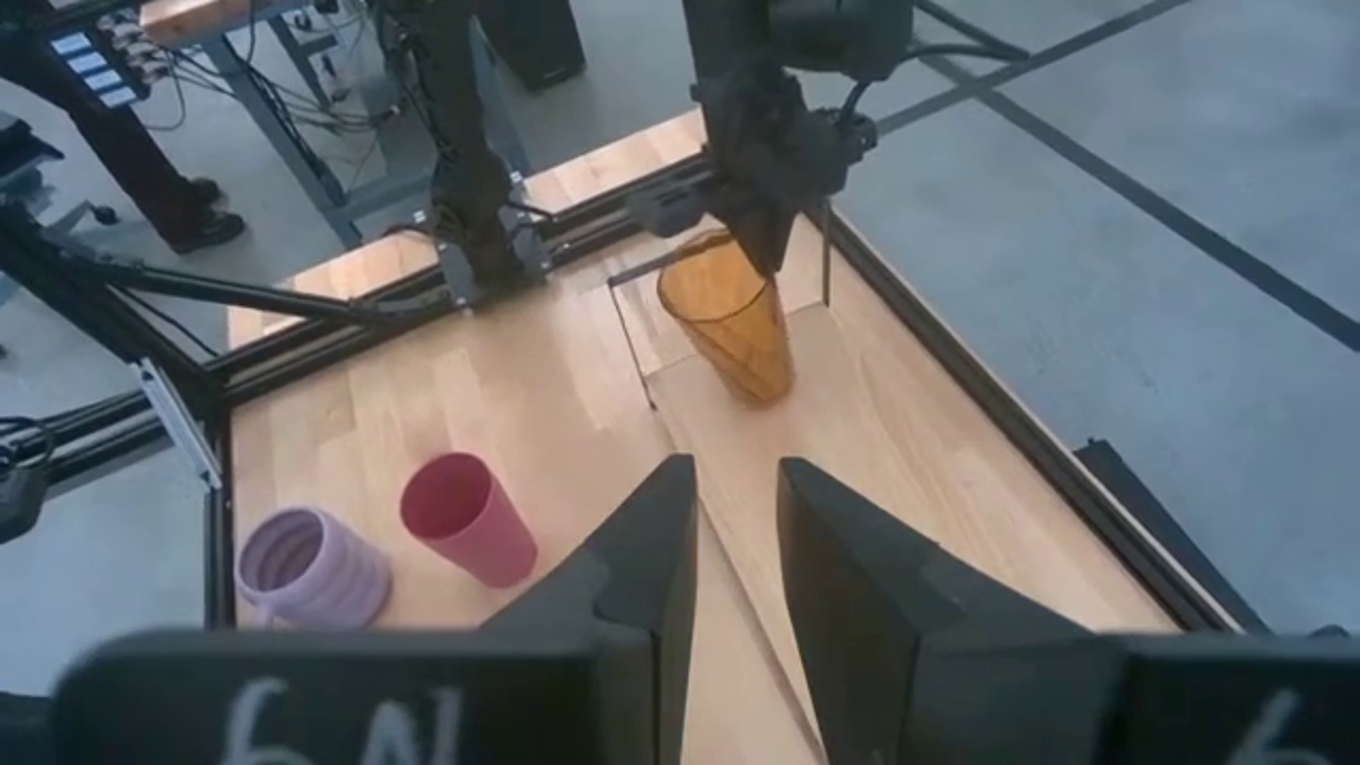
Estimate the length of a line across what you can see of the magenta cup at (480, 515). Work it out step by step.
Actual size ≈ 6.5 cm
Edge pixels: (442, 554), (505, 491)
Size in the image = √((505 - 442)² + (554 - 491)²) = 89 px
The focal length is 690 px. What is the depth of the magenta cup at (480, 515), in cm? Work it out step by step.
Depth = focal length · actual size / size in the image = 690 · 6.5 / 89 = 50.4 cm
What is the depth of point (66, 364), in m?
2.060
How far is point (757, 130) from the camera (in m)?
0.441
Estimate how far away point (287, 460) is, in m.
0.744
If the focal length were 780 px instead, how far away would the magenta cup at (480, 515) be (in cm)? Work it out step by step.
Depth = focal length · actual size / size in the image = 780 · 6.5 / 89 = 57.0 cm
